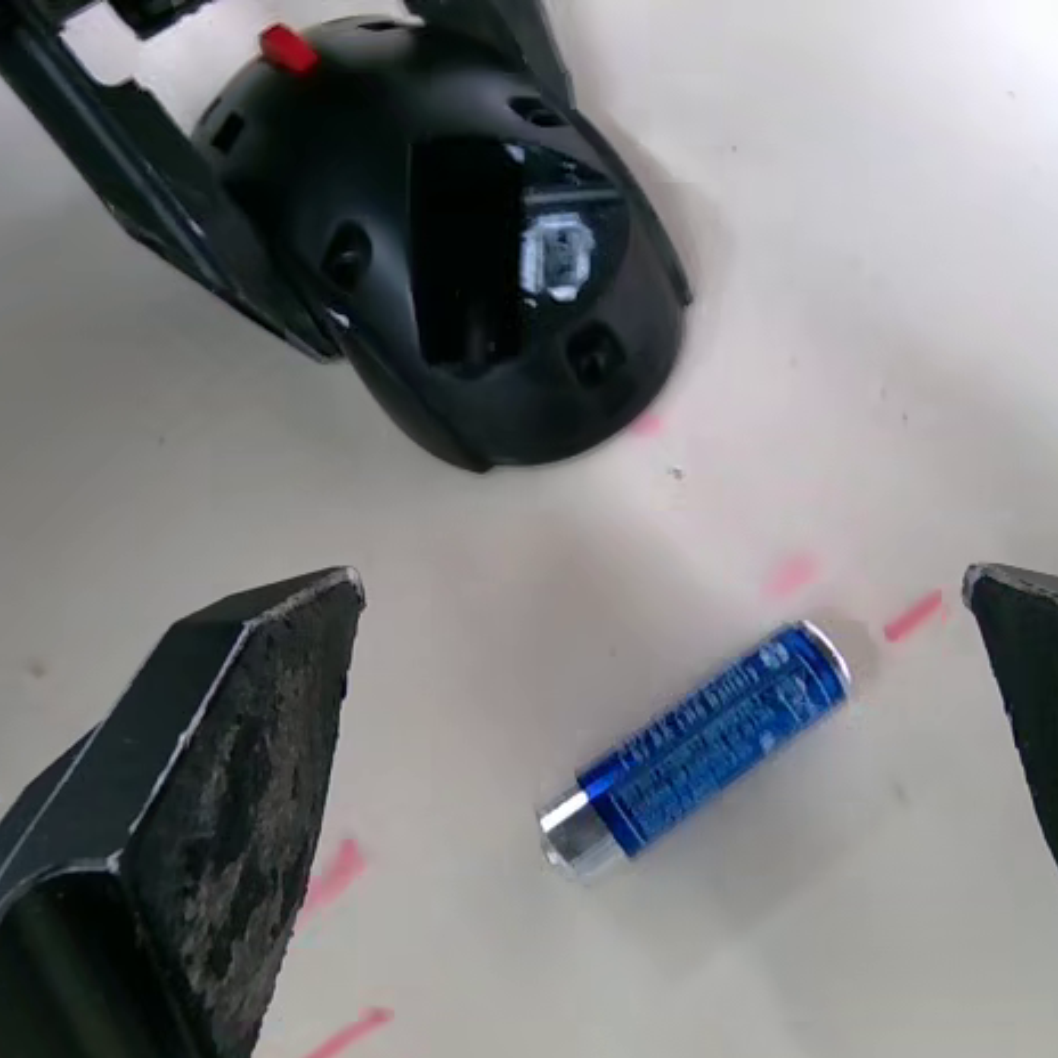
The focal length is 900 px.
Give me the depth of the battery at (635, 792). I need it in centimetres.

about 12.7 cm

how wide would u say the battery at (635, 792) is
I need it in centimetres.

about 1.3 cm

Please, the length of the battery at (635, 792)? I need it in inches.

about 2.0 in

